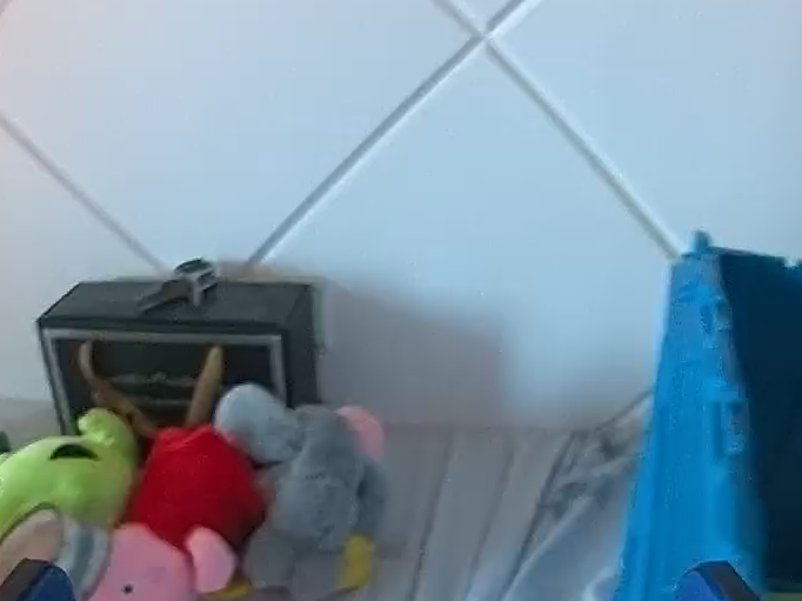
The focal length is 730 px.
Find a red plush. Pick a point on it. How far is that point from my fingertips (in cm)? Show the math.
Where the fingertips would meet: pixel (385, 549), depth ≈ 12.9 cm
Red plush: pixel (196, 482), depth ≈ 53.3 cm
Ahead = object depth − fingertip depth = 53.3 − 12.9 = 40.4 cm
Right of the fingertips ≈ -14.0 cm
Down from the fingertips ≈ 6.5 cm
Distance = √(ahead² + right² + down²) = √(40.4² + (-14.0)² + 6.5²) = 43.2 cm
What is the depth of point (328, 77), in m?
0.687
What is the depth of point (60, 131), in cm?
72.1
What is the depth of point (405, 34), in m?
0.659
